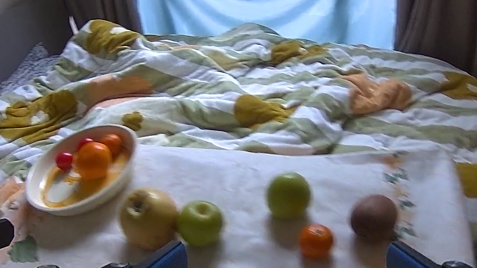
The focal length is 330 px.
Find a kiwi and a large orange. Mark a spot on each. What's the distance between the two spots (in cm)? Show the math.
Kiwi: at (374, 215), depth ≈ 32.9 cm
Large orange: at (94, 157), depth ≈ 40.2 cm
Offset across the image ≈ 36.0 cm
Depth offset = 40.2 - 32.9 = 7.3 cm
Straight-line distance = √(offset across the image² + depth offset²) = √(36.0² + 7.3²) = 36.7 cm
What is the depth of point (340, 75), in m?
0.995
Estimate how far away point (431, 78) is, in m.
0.972
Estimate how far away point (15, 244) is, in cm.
33.3
